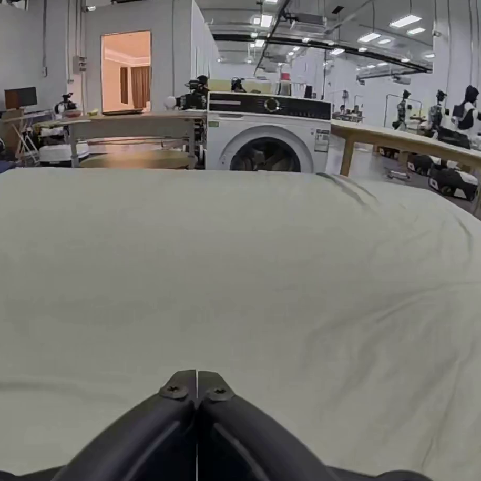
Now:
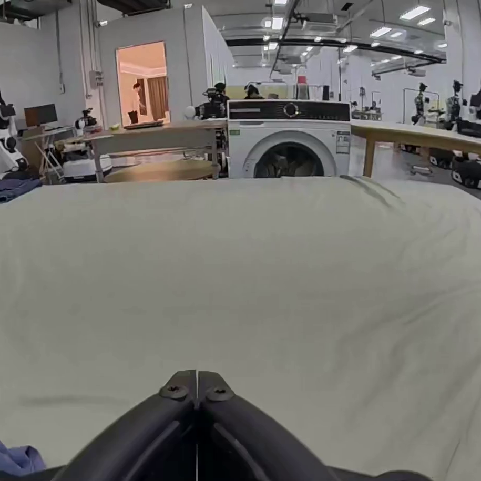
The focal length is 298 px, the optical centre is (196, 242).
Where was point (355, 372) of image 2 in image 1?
[325, 368]
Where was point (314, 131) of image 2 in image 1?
[293, 128]
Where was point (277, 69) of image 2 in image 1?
[262, 66]
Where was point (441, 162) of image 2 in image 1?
[419, 169]
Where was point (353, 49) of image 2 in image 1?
[340, 52]
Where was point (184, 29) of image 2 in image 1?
[172, 20]
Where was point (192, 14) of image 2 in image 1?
[182, 6]
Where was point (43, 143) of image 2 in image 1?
[21, 126]
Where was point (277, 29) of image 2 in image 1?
[266, 26]
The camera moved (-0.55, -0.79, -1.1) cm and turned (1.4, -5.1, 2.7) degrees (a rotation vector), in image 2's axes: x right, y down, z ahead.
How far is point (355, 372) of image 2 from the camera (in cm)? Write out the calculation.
Match in image 1: (325, 368)
Lens distortion: too large to triangulate
Depth ≈ 25.0 cm
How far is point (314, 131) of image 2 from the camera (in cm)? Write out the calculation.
Match in image 1: (293, 128)
Lens distortion: too large to triangulate
Depth ≈ 124.0 cm
